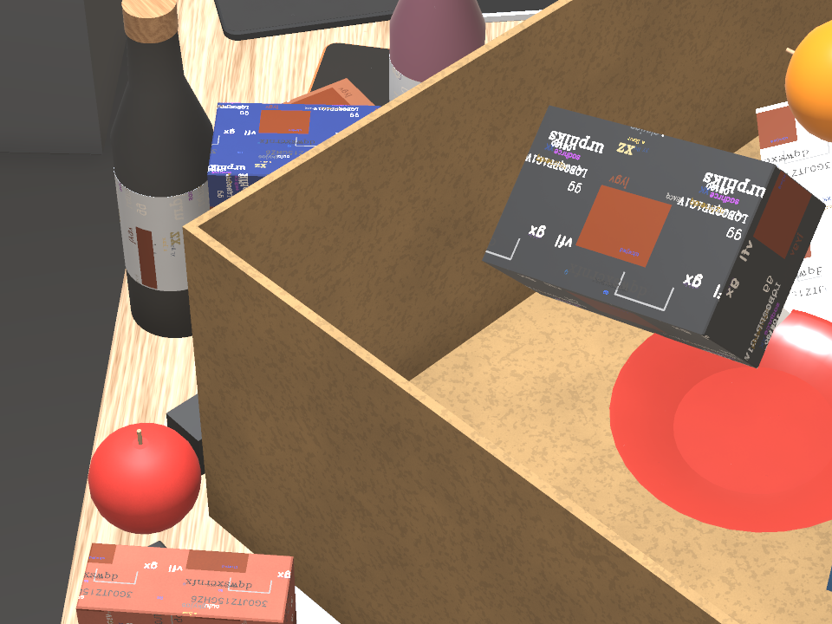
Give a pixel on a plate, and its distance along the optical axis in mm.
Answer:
(732, 428), 1089 mm

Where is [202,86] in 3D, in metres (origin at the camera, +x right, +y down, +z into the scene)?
(-0.151, -0.160, 1.459)

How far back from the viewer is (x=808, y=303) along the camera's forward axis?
1.20 meters

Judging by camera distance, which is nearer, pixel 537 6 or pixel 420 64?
pixel 420 64

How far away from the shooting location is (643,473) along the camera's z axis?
105.8 centimetres

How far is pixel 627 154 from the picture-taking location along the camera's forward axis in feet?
3.60

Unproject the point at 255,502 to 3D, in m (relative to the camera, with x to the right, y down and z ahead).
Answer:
(-0.087, 0.103, 1.118)

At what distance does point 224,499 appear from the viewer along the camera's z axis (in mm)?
1145

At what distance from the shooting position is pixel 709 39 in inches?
51.17

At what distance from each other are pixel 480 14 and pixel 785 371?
31.4 centimetres

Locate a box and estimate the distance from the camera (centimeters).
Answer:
(656,232), 106.9 centimeters

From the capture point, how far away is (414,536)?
1004 mm

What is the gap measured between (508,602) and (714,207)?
0.770ft

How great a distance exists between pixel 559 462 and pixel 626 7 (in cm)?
26.9

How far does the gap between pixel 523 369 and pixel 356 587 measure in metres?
0.23

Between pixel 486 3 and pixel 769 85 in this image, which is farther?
pixel 486 3

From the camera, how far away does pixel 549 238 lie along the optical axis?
111.0 centimetres

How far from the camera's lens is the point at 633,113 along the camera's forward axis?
127.7 centimetres
